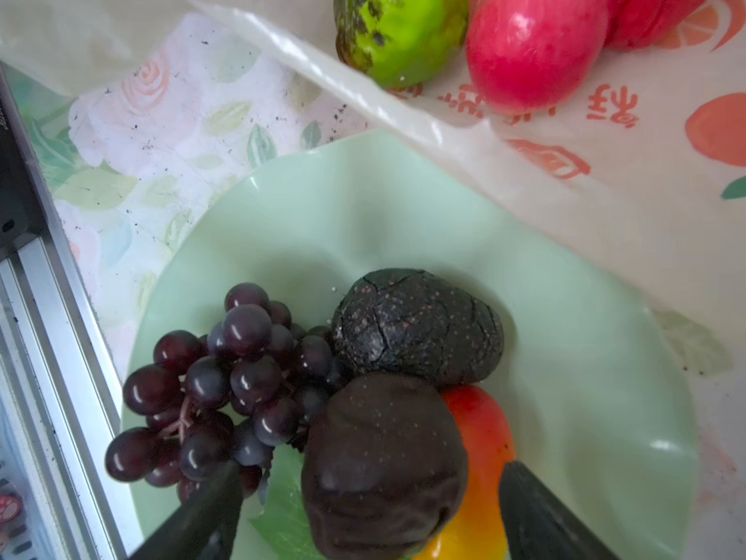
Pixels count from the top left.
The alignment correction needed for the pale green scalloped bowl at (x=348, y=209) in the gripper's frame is 8mm to the left and 51mm up.
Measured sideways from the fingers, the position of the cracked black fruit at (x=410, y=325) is 18mm to the right.
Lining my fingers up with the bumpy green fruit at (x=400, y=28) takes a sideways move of 16mm to the right.
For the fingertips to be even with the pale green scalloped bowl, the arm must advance 99mm.
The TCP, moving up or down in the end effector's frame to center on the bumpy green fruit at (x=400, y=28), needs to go 122mm up.
